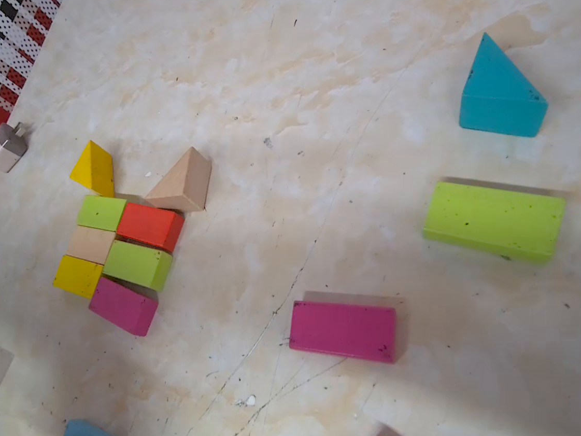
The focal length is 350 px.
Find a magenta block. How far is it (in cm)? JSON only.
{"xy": [331, 327], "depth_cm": 20.7}
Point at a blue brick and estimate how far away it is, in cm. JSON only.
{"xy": [504, 107], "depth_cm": 19.1}
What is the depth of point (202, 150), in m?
0.32
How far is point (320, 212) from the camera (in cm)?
24.9
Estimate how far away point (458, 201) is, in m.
0.20
